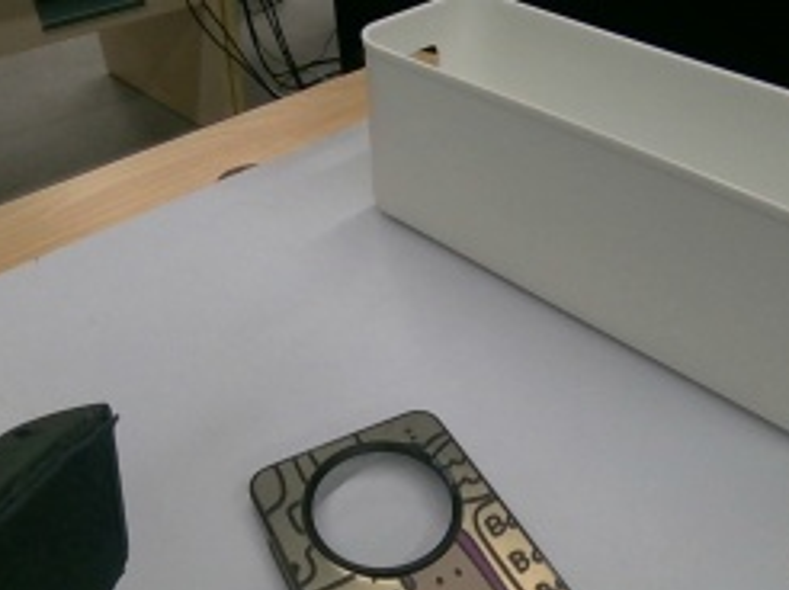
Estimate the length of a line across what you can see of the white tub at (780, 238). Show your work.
Actual size ≈ 12.9 cm
Edges: (639, 348), (726, 73)
Size in pixels = √((726 - 639)² + (348 - 73)²) = 288 px
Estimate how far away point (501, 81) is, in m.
0.385
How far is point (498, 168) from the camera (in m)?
0.304
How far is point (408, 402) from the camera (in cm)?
29.2
